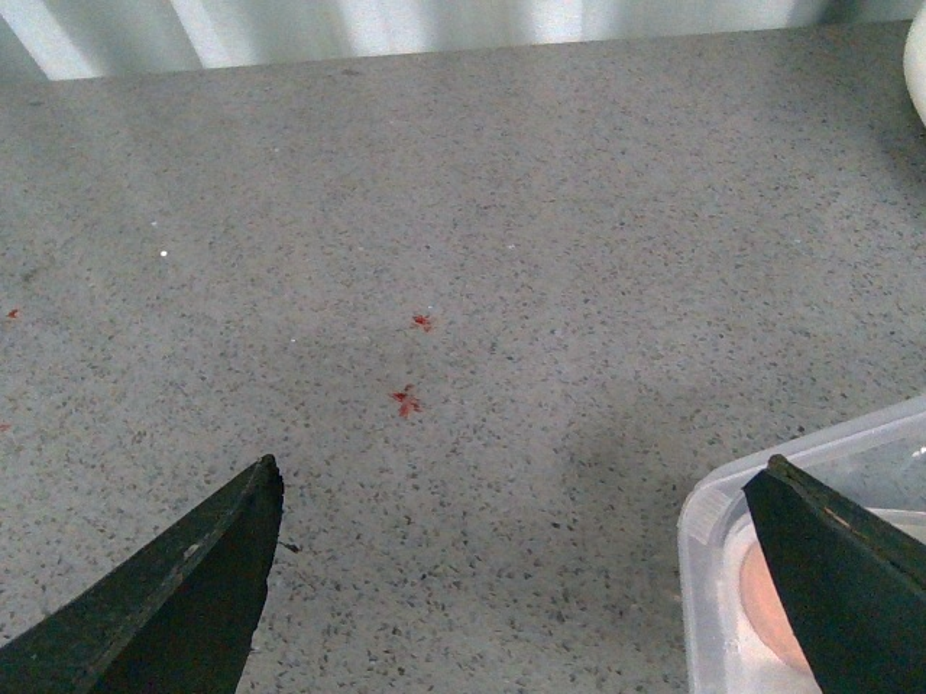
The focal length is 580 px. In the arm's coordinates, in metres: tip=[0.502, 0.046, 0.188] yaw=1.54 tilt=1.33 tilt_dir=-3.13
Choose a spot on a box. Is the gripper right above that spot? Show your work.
Box: pixel (891, 490)
Spot straight below the gripper: (541, 691)
Gap right in the image ≈ 0.141 m
Gap up in the image ≈ 0.064 m
Image right, in the arm's axes = (cos(yaw), sin(yaw)) = (cos(1.54), sin(1.54)) = (0.031, 1.000)
Image up, in the arm's axes = (-sin(yaw), cos(yaw)) = (-1.000, 0.031)
Move = gap right × image right + gap up × image up = 0.141 × (0.031, 1.000) + 0.064 × (-1.000, 0.031) = (-0.060, 0.143) m
New position = tip + move = (0.502, 0.046) + (-0.060, 0.143) = (0.442, 0.189) m
Length of the move = √((-0.060)² + 0.143²) = 0.155 m
Lined up (within 0.02 m)? 0.155 ≥ 0.02, so no
